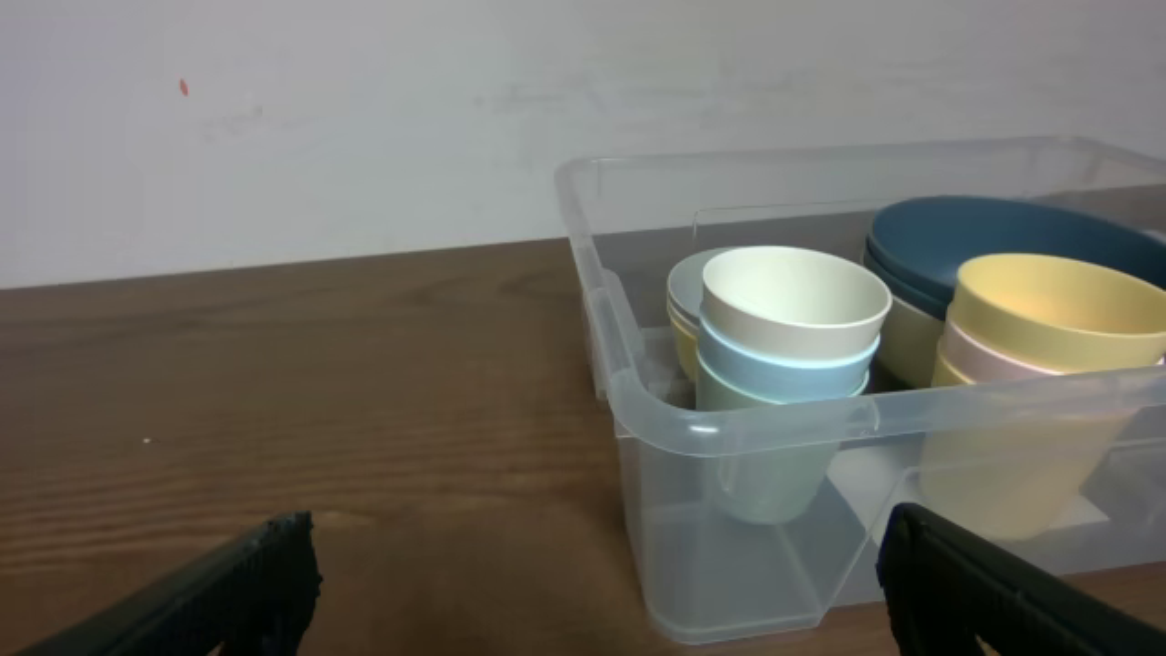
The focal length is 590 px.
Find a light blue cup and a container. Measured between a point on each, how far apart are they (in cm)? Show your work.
Light blue cup: pixel (787, 381), depth: about 23.2 cm
Container: pixel (742, 580), depth: about 23.1 cm
Offset across the image: about 8.0 cm
Depth offset = 23.2 - 23.1 = 0.1 cm
Straight-line distance = sqrt(offset across the image^2 + depth offset^2) = sqrt(8.0^2 + 0.1^2) = 8.0 cm
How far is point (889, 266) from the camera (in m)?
0.339
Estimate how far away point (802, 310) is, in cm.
26.8
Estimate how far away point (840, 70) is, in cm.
57.0
